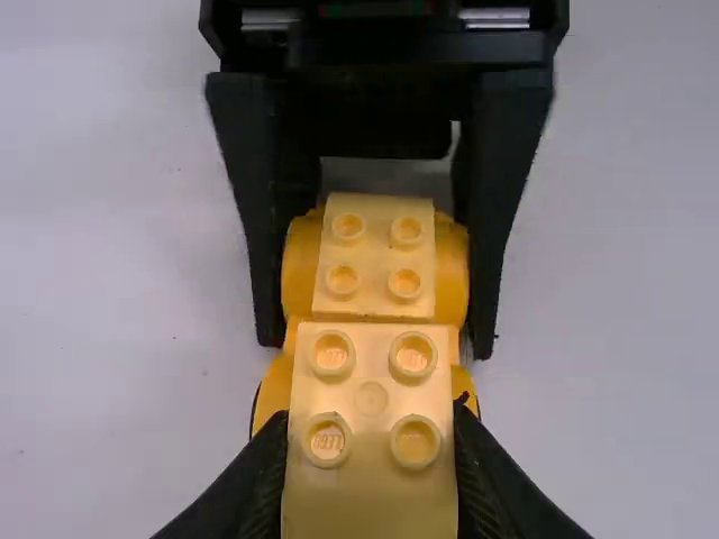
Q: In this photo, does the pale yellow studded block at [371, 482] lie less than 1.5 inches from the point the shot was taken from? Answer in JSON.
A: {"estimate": false}
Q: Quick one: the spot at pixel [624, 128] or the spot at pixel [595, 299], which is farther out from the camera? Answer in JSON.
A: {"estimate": "spot at pixel [624, 128]"}
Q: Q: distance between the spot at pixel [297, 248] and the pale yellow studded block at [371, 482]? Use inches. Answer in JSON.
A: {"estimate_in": 2.7}
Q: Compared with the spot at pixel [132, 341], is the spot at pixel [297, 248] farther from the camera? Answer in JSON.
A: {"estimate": false}
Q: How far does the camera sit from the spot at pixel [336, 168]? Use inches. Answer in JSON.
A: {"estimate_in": 7.4}
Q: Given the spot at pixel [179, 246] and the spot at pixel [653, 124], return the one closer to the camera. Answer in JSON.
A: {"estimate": "spot at pixel [179, 246]"}
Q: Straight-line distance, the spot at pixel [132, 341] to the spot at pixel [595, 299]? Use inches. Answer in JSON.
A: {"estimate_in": 6.6}
